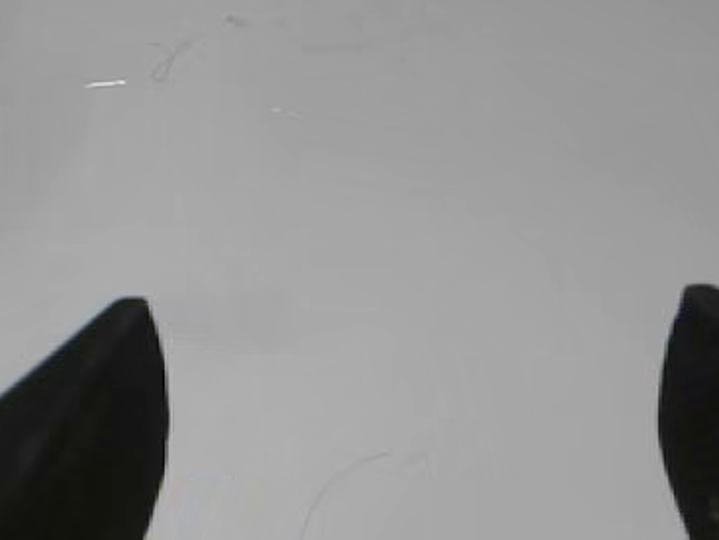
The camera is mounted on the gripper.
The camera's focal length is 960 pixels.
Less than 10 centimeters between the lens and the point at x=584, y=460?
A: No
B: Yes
A
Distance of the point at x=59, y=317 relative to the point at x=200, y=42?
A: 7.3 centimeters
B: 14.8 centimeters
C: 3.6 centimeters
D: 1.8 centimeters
B
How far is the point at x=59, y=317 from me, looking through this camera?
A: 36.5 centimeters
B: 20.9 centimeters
A
